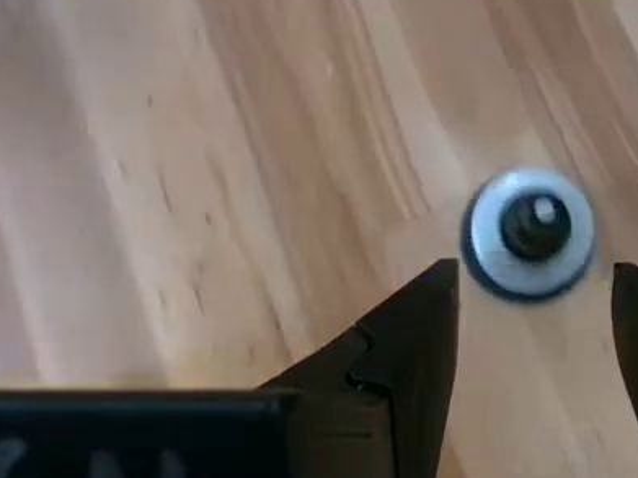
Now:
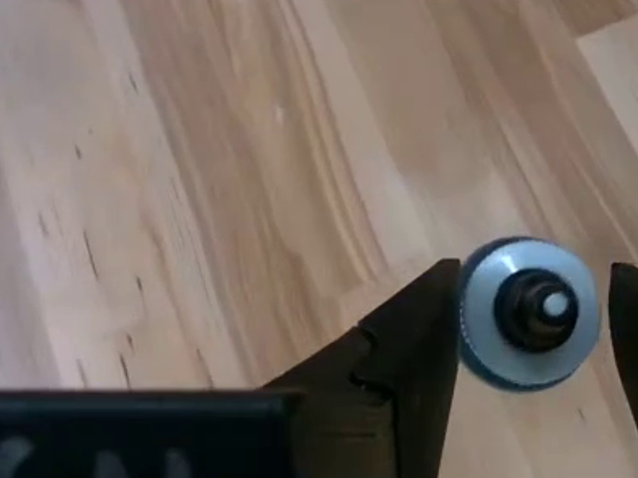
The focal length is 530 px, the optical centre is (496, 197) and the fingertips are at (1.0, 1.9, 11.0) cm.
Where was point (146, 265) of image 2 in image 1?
[213, 202]
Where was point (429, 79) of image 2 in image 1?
[469, 34]
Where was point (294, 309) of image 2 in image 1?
[344, 243]
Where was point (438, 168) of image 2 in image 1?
[476, 117]
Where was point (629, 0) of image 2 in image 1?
out of view
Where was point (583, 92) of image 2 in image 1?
[615, 46]
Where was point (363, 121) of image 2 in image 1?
[407, 75]
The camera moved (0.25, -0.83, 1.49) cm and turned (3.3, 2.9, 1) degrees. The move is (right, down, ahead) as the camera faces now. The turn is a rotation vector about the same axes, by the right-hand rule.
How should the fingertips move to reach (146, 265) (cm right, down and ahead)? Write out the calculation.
Match in image 1: (213, 202)
Lens distortion: small
Without the rotation = (213, 202) rotated by (-3.3, -2.9, -1) degrees = (177, 239)
Shift in x = 177 - 146 = 31 px
Pixels from centre = 177 - 496 = -319 px
Depth = (focal length · move right - pixels from centre · move ahead) / shift = (530 · 0.25 - (-319) · 1.49) / 31 = (132.5 - (-475.31)) / 31 = 607.81 / 31 = 19.6 cm
Right of the camera ≈ -13.1 cm
Down from the camera ≈ 2.5 cm
Offset = (right, down, depth) - fingertips = (-13.1, 2.5, 19.6) - (1.0, 1.9, 11.0) = (-14.1, 0.6, 8.6) cm
Between the fingers? no
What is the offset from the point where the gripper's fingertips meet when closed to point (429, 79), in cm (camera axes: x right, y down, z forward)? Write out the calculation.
Match in image 1: (469, 34)
Lens distortion: small
Without the rotation = (469, 34) rotated by (-3.3, -2.9, -1) degrees = (440, 67)
Shift in y = 67 - 79 = -12 px
Pixels from centre = 67 - 197 = -130 px
Depth = (focal length · move down - pixels from centre · move ahead) / shift = (530 · (-0.83) - (-130) · 1.49) / (-12) = (-439.9 - (-193.7)) / (-12) = -246.2 / (-12) = 20.5 cm
Right of the camera = (x - centre x) · depth / focal length = (429 - 496) · 20.5 / 530 = -2.6 cm
Down from the camera = (y - centre y) · depth / focal length = (79 - 197) · 20.5 / 530 = -4.6 cm
Offset = (right, down, depth) - fingertips = (-2.6, -4.6, 20.5) - (1.0, 1.9, 11.0) = (-3.6, -6.5, 9.5) cm
Between the fingers? no
